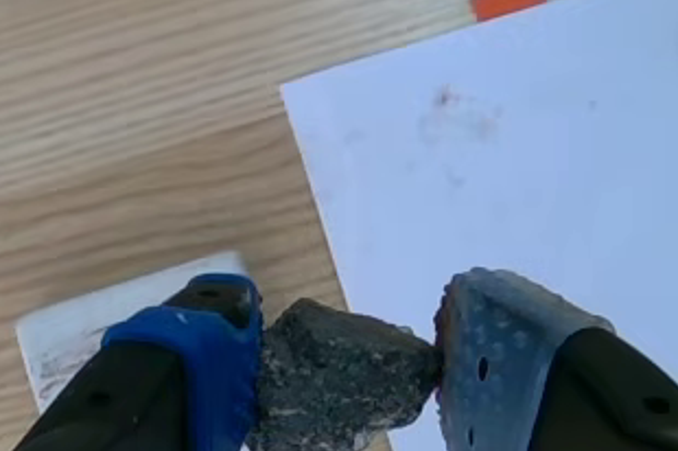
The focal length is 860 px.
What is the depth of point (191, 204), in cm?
23.6
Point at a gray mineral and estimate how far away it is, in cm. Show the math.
Position in the image: (346, 379)
Edge pixels: (262, 375), (426, 399)
Size in pixels = sqrt((426 - 262)**2 + (399 - 375)**2) = 166 px
Real size ~ 2.6 cm
Depth = focal length * real size / size in pixels = 860 * 2.6 / 166 = 13.5 cm
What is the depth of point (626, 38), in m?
0.23
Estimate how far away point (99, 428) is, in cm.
9.5
